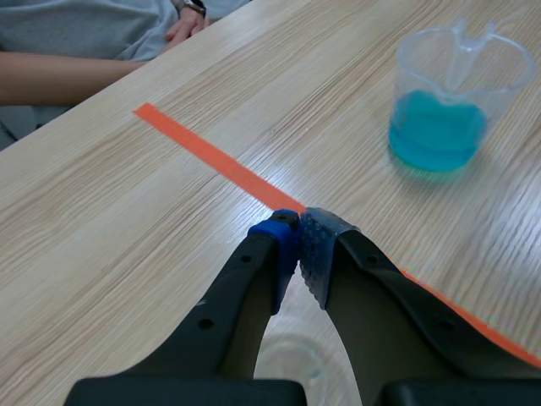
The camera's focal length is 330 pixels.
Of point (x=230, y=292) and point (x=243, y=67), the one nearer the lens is point (x=230, y=292).
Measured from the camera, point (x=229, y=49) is 418mm away.
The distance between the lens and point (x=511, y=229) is 257mm.
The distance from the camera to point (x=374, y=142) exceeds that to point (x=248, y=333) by 239mm.
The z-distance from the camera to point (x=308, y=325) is 227mm.
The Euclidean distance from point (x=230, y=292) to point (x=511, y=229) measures 268mm.
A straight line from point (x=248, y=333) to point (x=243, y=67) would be 377mm long.
